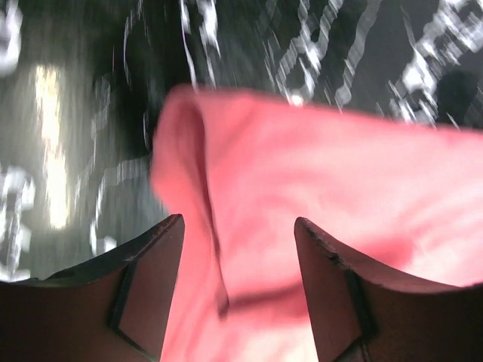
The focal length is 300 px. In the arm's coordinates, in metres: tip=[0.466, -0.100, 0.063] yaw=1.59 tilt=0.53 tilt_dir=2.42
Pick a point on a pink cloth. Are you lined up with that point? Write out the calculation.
Pink cloth: at (247, 162)
Going straight down, the gripper lands at: (215, 186)
Offset right in the image: about 0.020 m
Offset up in the image: about 0.013 m
Image right, in the arm's axes = (cos(yaw), sin(yaw)) = (cos(1.59), sin(1.59)) = (-0.019, 1.000)
Image up, in the arm's axes = (-sin(yaw), cos(yaw)) = (-1.000, -0.019)
Move = offset right * image right + offset up * image up = 0.020 * (-0.019, 1.000) + 0.013 * (-1.000, -0.019) = (-0.013, 0.020) m
Target = tip + move = (0.466, -0.100) + (-0.013, 0.020) = (0.453, -0.080) m
Length of the move = sqrt((-0.013)^2 + 0.020^2) = 0.024 m
Lined up (within 0.02 m)? 0.024 >= 0.02, so no
